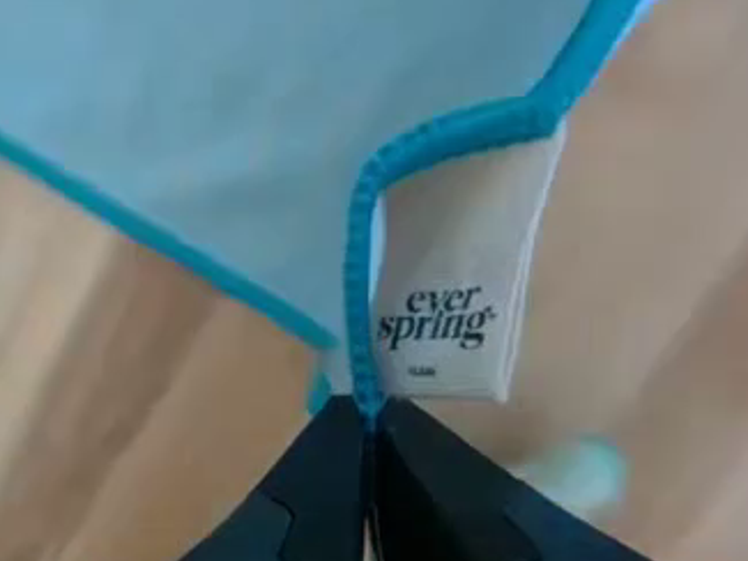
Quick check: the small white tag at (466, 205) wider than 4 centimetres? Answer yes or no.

No

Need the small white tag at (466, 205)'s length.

3.6 centimetres

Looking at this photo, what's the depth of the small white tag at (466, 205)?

10.8 centimetres

